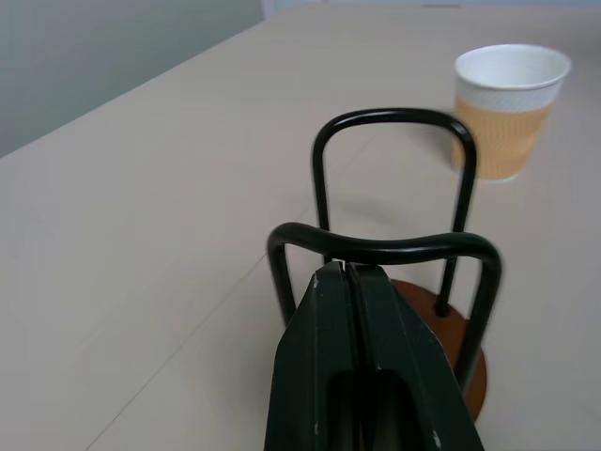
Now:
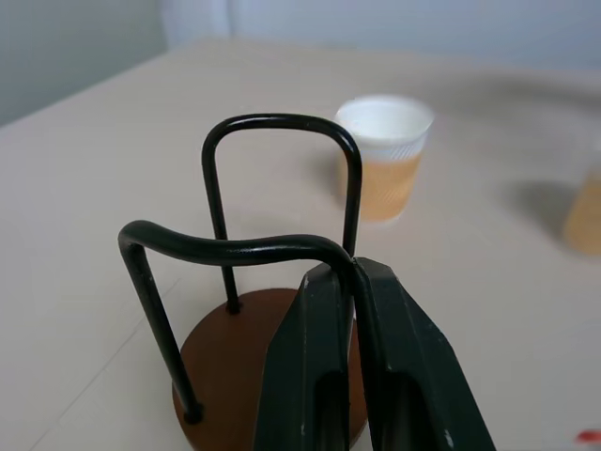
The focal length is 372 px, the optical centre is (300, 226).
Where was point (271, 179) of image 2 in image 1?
[376, 137]
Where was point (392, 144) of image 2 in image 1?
[521, 90]
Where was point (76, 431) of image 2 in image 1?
[203, 352]
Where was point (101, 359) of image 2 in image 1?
[221, 294]
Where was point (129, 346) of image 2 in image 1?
[245, 284]
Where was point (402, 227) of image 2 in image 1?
[522, 186]
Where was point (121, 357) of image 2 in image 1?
[239, 293]
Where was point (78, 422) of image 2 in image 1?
[204, 345]
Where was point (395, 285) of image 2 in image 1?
on the gripper
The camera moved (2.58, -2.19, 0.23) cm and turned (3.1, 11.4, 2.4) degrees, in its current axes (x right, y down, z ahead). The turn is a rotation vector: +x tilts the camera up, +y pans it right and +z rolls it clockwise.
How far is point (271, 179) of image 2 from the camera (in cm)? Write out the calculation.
Same point in image 1: (376, 137)
Lens distortion: small
With the camera's turn undone = (376, 137) rotated by (-3.1, -11.4, -2.4) degrees = (297, 158)
Disparity in x = 297 - 271 = 26 px
Pixels from centre = 297 - 300 = -3 px
Depth = (focal length * move right - pixels from centre * move ahead) / disparity = (372 * 2.58 - (-3) * 0.23) / 26 = (959.76 - (-0.69)) / 26 = 960.45 / 26 = 36.9 cm
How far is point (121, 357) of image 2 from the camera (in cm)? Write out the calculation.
Same point in image 1: (239, 293)
Lens distortion: small
With the camera's turn undone = (239, 293) rotated by (-3.1, -11.4, -2.4) degrees = (162, 323)
Disparity in x = 162 - 121 = 41 px
Pixels from centre = 162 - 300 = -138 px
Depth = (focal length * move right - pixels from centre * move ahead) / disparity = (372 * 2.58 - (-138) * 0.23) / 41 = (959.76 - (-31.74)) / 41 = 991.5 / 41 = 24.2 cm
